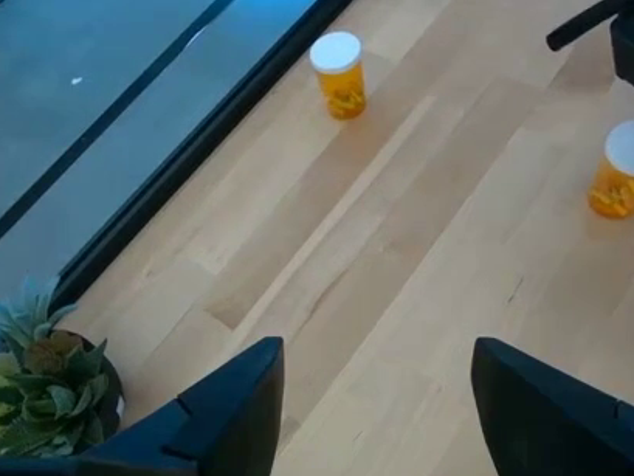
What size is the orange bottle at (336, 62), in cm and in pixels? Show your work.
Physical span ~ 7.5 cm
Edge pixels: (333, 33), (342, 118)
Apparent span = sqrt((342 - 333)**2 + (118 - 33)**2) = 85 px
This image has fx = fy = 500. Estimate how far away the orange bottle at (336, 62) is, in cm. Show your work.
Depth = focal length * physical span / apparent span = 500 * 7.5 / 85 = 44.1 cm
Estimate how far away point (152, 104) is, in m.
1.858
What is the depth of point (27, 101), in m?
2.004
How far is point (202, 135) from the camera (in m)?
0.496
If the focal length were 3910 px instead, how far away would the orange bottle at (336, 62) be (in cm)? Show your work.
Depth = focal length * physical span / apparent span = 3910 * 7.5 / 85 = 345.0 cm
